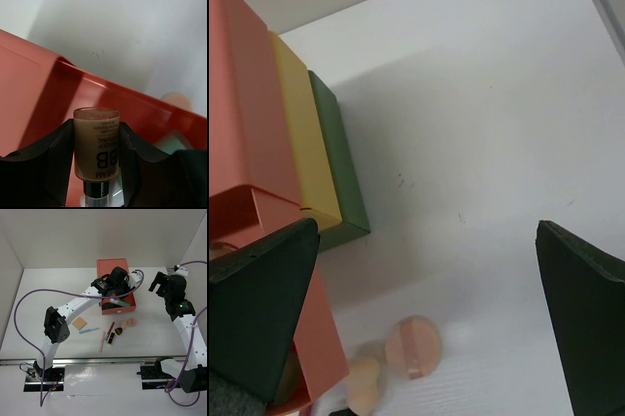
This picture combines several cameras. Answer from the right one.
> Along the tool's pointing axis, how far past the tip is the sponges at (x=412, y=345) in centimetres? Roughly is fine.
4 centimeters
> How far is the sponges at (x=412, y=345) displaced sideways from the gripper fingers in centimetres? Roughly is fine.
left 2 centimeters
